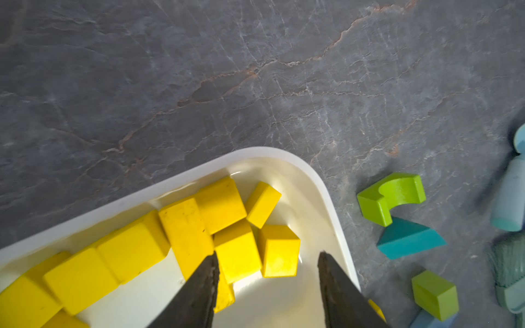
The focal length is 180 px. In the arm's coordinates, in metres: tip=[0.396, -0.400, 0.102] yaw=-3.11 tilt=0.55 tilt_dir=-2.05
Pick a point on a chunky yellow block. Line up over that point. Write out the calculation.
Chunky yellow block: at (236, 246)
Going straight down, the gripper lands at: (247, 232)
Offset right in the image ≈ -0.008 m
Offset up in the image ≈ -0.010 m
Image right, in the arm's axes = (cos(yaw), sin(yaw)) = (cos(-3.11), sin(-3.11)) = (-1.000, -0.032)
Image up, in the arm's axes = (-sin(yaw), cos(yaw)) = (0.032, -1.000)
Move = offset right × image right + offset up × image up = -0.008 × (-1.000, -0.032) + (-0.010) × (0.032, -1.000) = (0.008, 0.010) m
Goal = tip + move = (0.396, -0.400) + (0.008, 0.010) = (0.404, -0.390) m
Distance to move = √(0.008² + 0.010²) = 0.013 m
Lined up before the move (within 0.02 m)? 0.013 < 0.02, so yes
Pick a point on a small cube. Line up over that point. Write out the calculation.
Small cube: at (261, 203)
Going straight down, the gripper lands at: (247, 232)
Offset right in the image ≈ 0.012 m
Offset up in the image ≈ 0.020 m
Image right, in the arm's axes = (cos(yaw), sin(yaw)) = (cos(-3.11), sin(-3.11)) = (-1.000, -0.032)
Image up, in the arm's axes = (-sin(yaw), cos(yaw)) = (0.032, -1.000)
Move = offset right × image right + offset up × image up = 0.012 × (-1.000, -0.032) + 0.020 × (0.032, -1.000) = (-0.011, -0.020) m
Goal = tip + move = (0.396, -0.400) + (-0.011, -0.020) = (0.385, -0.420) m
Distance to move = √((-0.011)² + (-0.020)²) = 0.023 m
Lined up before the move (within 0.02 m)? 0.023 ≥ 0.02, so no
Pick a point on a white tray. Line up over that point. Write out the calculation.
White tray: at (277, 302)
Going straight down, the gripper lands at: (247, 232)
Offset right in the image ≈ 0.036 m
Offset up in the image ≈ -0.078 m
Image right, in the arm's axes = (cos(yaw), sin(yaw)) = (cos(-3.11), sin(-3.11)) = (-1.000, -0.032)
Image up, in the arm's axes = (-sin(yaw), cos(yaw)) = (0.032, -1.000)
Move = offset right × image right + offset up × image up = 0.036 × (-1.000, -0.032) + (-0.078) × (0.032, -1.000) = (-0.038, 0.077) m
Goal = tip + move = (0.396, -0.400) + (-0.038, 0.077) = (0.358, -0.323) m
Distance to move = √((-0.038)² + 0.077²) = 0.086 m
Lined up before the move (within 0.02 m)? 0.086 ≥ 0.02, so no
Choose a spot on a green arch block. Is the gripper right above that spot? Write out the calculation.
Green arch block: at (396, 190)
Going straight down, the gripper lands at: (247, 232)
Offset right in the image ≈ 0.167 m
Offset up in the image ≈ 0.020 m
Image right, in the arm's axes = (cos(yaw), sin(yaw)) = (cos(-3.11), sin(-3.11)) = (-1.000, -0.032)
Image up, in the arm's axes = (-sin(yaw), cos(yaw)) = (0.032, -1.000)
Move = offset right × image right + offset up × image up = 0.167 × (-1.000, -0.032) + 0.020 × (0.032, -1.000) = (-0.166, -0.025) m
Goal = tip + move = (0.396, -0.400) + (-0.166, -0.025) = (0.230, -0.425) m
Distance to move = √((-0.166)² + (-0.025)²) = 0.168 m
Lined up (within 0.02 m)? 0.168 ≥ 0.02, so no
